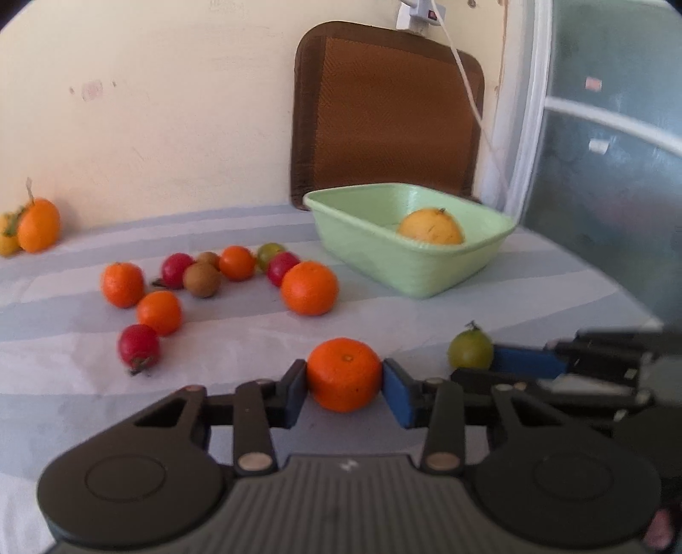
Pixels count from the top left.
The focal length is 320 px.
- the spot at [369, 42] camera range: 38.1 centimeters
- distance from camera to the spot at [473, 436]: 14.6 centimeters
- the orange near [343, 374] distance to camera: 13.5 centimeters
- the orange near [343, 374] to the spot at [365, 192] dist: 27.7 centimeters
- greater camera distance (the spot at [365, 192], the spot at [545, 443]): The spot at [365, 192]
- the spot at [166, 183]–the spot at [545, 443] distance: 52.7 centimeters
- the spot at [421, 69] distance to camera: 43.7 centimeters
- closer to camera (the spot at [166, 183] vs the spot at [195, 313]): The spot at [195, 313]
